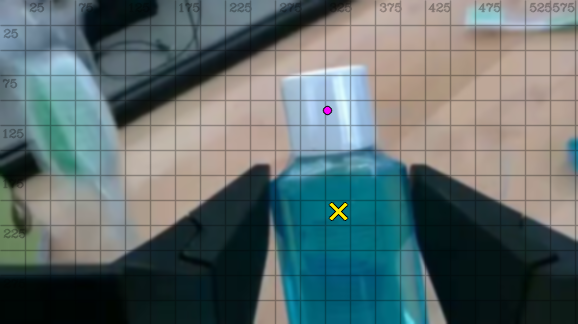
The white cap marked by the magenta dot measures 2.2 centimeters across.
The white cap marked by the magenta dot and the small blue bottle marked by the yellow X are 2.4 centimeters apart.
